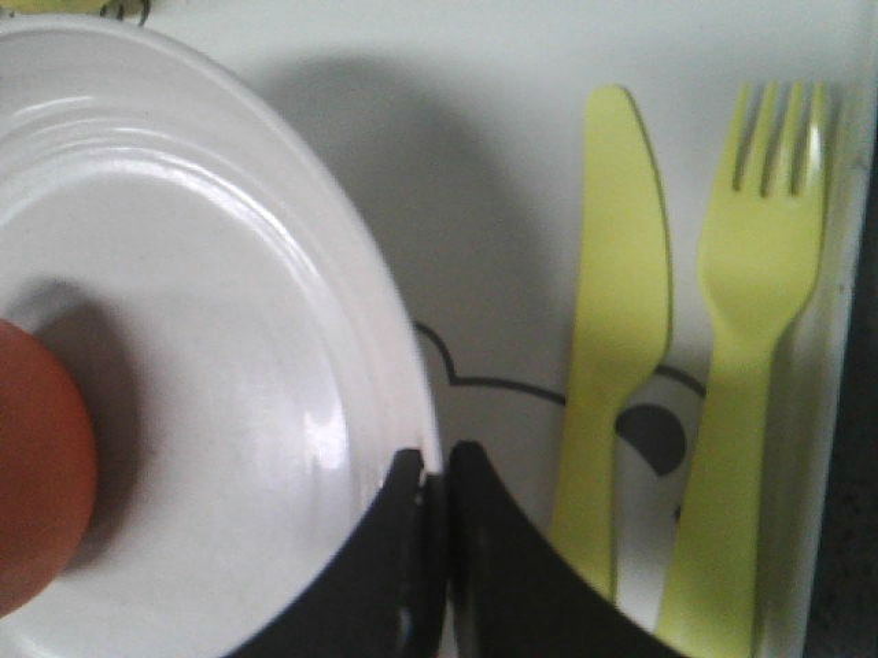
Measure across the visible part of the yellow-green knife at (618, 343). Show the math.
True span ≈ 2.2 cm
Edges: (574, 340), (665, 347)
Apparent span = √((665 − 574)² + (347 − 340)²) = 91 px
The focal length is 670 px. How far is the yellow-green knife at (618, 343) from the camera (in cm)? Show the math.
Depth = focal length × true span / apparent span = 670 × 2.2 / 91 = 16.2 cm
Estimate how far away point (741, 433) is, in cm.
15.0
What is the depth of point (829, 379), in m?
0.144
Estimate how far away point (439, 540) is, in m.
0.104
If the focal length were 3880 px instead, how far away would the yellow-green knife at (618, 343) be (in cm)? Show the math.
Depth = focal length × true span / apparent span = 3880 × 2.2 / 91 = 93.8 cm
